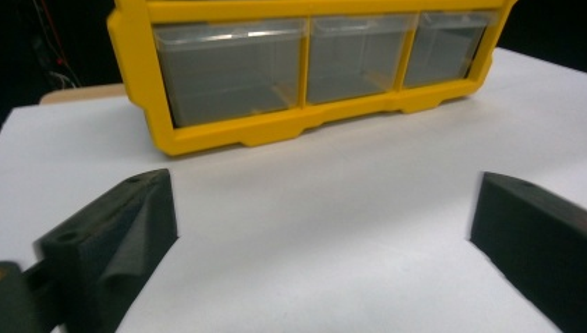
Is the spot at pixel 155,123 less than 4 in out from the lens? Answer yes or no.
no
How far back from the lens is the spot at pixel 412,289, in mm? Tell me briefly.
Looking through the camera, the spot at pixel 412,289 is about 172 mm away.
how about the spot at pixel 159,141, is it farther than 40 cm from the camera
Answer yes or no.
no
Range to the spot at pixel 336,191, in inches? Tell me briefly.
From where the picture was taken, the spot at pixel 336,191 is about 9.4 in away.
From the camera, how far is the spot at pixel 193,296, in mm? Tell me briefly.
The spot at pixel 193,296 sits 163 mm from the camera.
